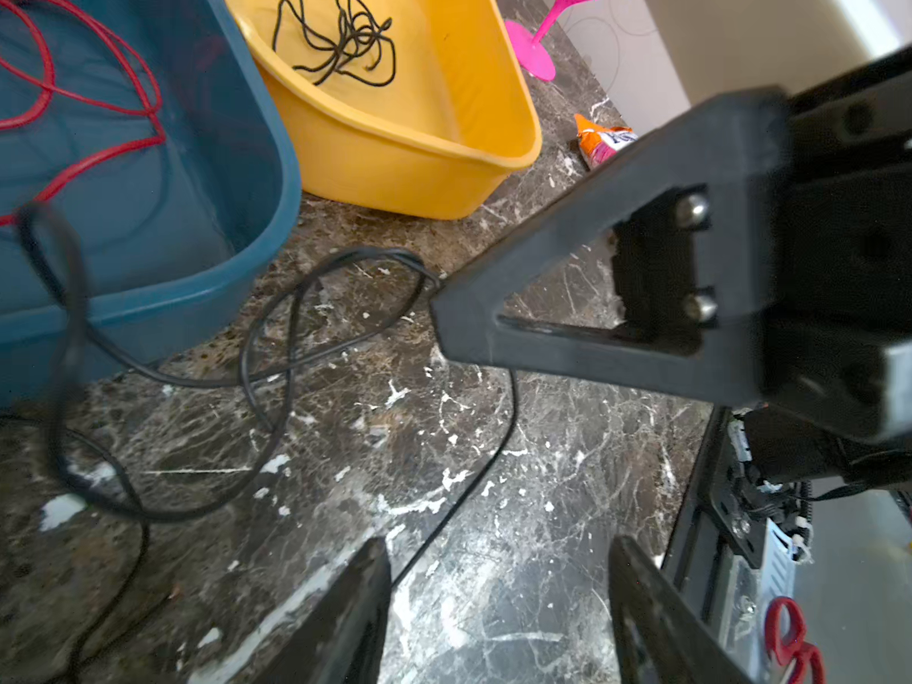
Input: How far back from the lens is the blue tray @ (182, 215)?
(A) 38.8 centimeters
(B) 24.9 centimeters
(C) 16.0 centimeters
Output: (C) 16.0 centimeters
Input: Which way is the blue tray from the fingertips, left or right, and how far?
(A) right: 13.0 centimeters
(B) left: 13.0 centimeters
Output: (B) left: 13.0 centimeters
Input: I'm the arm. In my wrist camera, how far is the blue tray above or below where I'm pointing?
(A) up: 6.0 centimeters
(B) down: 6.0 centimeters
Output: (A) up: 6.0 centimeters
